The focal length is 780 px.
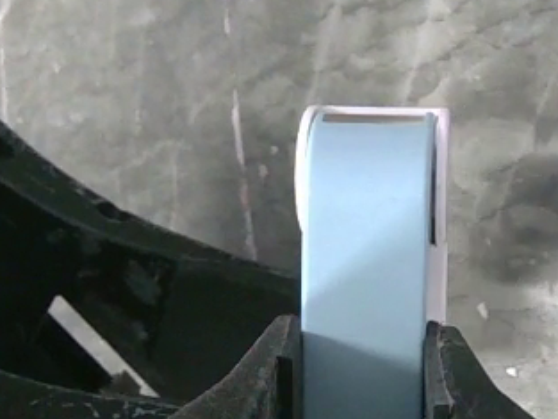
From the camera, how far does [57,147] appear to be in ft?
1.037

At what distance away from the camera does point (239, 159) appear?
0.247 metres

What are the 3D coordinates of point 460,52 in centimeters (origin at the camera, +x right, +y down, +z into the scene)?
(4.4, -3.8, 18.3)

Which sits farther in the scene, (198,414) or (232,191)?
(232,191)

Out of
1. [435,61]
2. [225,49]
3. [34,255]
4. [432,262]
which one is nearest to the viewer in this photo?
[432,262]

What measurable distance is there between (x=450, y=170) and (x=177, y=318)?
85 mm

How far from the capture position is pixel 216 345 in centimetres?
22.1

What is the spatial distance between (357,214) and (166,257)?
3.46 inches

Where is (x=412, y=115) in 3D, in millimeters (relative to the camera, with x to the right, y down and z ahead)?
(25, -17, 140)

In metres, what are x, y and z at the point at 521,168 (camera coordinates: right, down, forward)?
(0.058, -0.010, 0.179)

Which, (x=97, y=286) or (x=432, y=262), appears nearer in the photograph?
(x=432, y=262)

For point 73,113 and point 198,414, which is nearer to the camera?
point 198,414

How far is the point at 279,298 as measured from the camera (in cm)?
21.4

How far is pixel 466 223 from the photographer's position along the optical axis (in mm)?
193

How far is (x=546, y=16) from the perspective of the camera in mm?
166

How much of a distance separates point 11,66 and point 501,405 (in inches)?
10.80

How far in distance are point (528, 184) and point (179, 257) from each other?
0.092 meters

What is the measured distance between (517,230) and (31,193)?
0.400 feet

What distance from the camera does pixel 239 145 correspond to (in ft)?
0.804

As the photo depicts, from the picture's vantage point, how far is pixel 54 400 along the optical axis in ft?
0.542

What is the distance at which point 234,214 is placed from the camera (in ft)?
0.837

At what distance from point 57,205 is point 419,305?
0.113 meters

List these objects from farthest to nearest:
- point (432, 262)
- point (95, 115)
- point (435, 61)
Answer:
point (95, 115) > point (435, 61) > point (432, 262)
